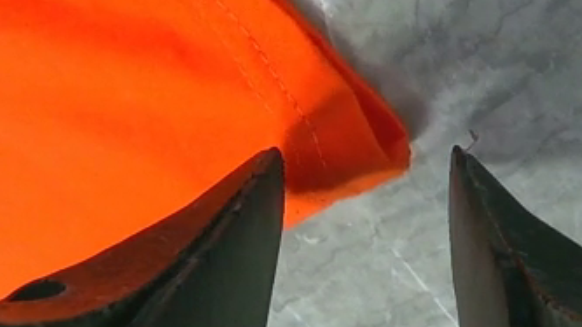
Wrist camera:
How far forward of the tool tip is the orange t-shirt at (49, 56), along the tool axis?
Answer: 0.024 meters
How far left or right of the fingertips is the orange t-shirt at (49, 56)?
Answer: 0.073 meters left
